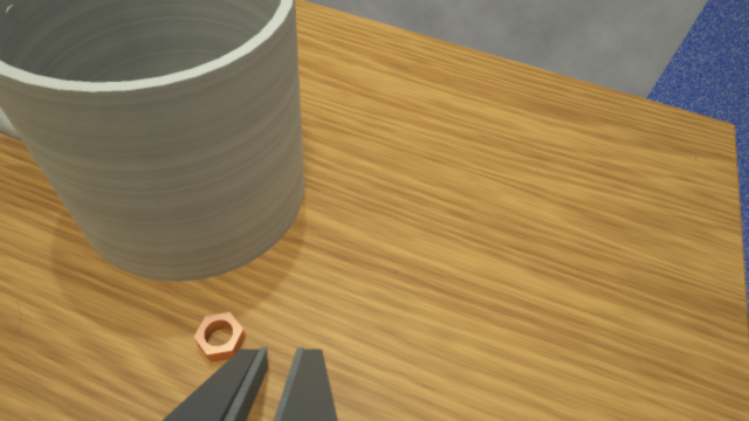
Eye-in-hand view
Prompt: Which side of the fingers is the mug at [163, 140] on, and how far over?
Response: Best guess: 2.4 cm left.

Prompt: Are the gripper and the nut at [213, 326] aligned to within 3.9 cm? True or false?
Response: true

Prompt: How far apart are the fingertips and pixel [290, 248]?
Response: Approximately 4.4 cm.

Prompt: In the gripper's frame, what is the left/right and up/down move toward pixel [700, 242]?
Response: 15.6 cm right and 2.4 cm up to line up with pixel [700, 242].

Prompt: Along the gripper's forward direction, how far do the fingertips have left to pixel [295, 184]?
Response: Approximately 3.4 cm.

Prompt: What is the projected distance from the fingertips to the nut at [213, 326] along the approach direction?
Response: 0.8 cm or so.

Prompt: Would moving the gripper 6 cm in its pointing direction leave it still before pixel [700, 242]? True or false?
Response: false

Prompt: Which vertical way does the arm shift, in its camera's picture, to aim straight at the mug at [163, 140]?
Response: Up in the wrist-cam view.

